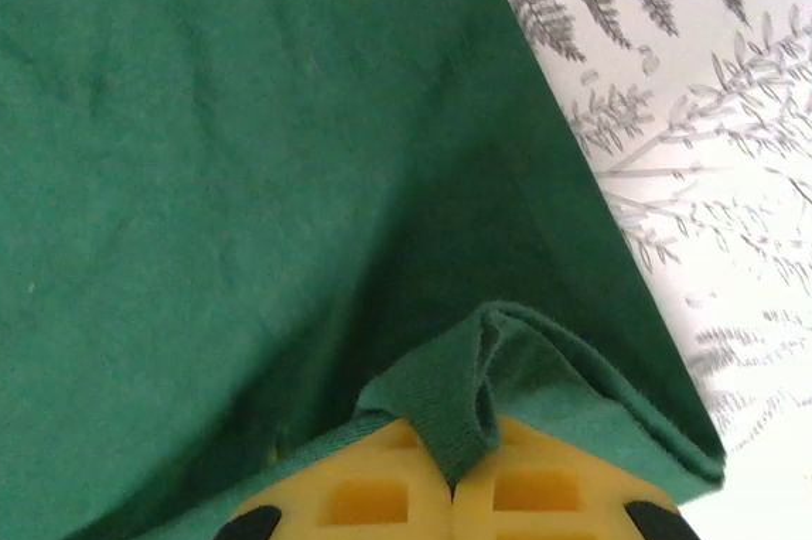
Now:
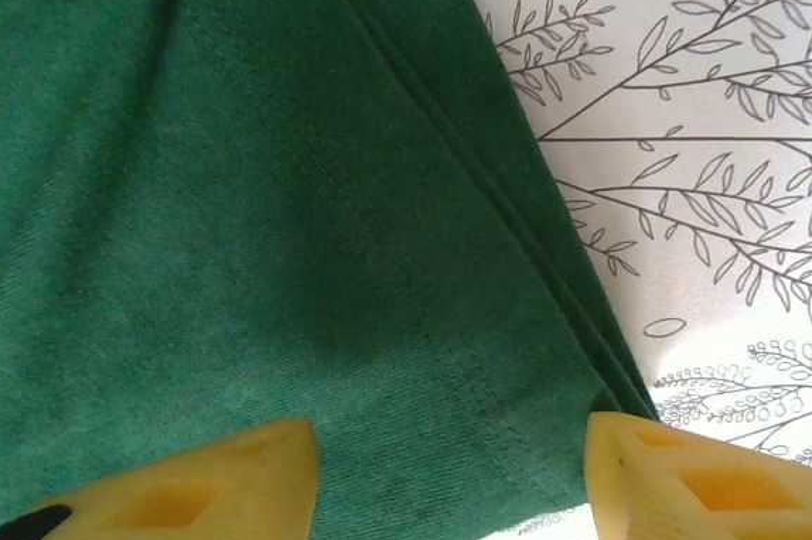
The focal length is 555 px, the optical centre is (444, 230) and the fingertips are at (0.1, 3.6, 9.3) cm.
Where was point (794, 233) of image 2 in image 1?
[786, 230]
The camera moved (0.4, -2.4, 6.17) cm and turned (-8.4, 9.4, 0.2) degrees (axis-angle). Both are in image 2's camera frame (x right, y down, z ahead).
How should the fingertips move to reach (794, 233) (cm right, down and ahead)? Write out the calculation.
In image 1: (786, 230)
Lens distortion: small
Corrected for the turn = (786, 230) rotated by (8.4, -9.4, -0.2) degrees = (674, 150)
Disparity in x = 674 - 794 = -120 px
Pixels from centre = 674 - 444 = 230 px
Depth = (focal length * move right - pixels from centre * move ahead) / disparity = (555 * 0.4 - 230 * 6.17) / (-120) = (222 - 1419.1) / (-120) = -1197.1 / (-120) = 10.0 cm
Right of the camera = (x - centre x) * depth / focal length = (794 - 444) * 10.0 / 555 = 6.3 cm
Down from the camera = (y - centre y) * depth / focal length = (233 - 230) * 10.0 / 555 = 0.1 cm
Offset = (right, down, depth) - fingertips = (6.3, 0.1, 10.0) - (0.1, 3.6, 9.3) = (6.2, -3.5, 0.7) cm
Would the fingertips close on that exact spot? no
